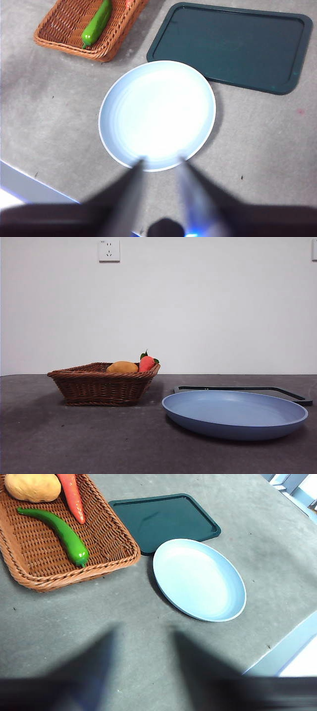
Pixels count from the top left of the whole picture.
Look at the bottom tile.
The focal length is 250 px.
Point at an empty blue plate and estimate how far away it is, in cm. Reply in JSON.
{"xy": [198, 579], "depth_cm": 51.5}
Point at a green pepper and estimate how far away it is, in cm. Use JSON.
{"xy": [58, 532], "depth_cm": 41.6}
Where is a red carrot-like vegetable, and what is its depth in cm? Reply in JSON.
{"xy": [69, 485], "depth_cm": 46.7}
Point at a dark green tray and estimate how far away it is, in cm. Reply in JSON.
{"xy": [165, 519], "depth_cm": 60.0}
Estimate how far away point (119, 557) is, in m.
0.430
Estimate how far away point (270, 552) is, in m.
0.677
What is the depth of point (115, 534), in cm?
44.0
